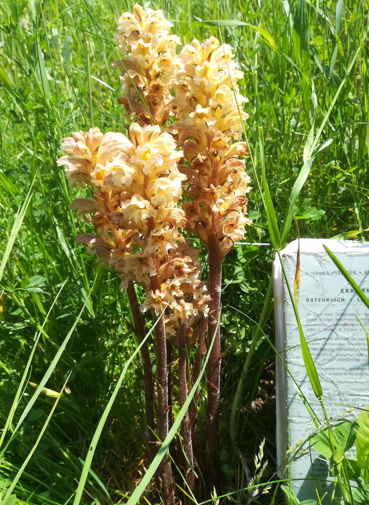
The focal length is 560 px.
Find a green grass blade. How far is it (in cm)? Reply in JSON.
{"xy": [310, 159], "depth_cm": 45.6}
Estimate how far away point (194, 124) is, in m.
0.382
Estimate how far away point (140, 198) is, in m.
0.347
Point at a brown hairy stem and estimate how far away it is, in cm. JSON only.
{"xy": [213, 353], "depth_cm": 42.9}
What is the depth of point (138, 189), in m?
0.355
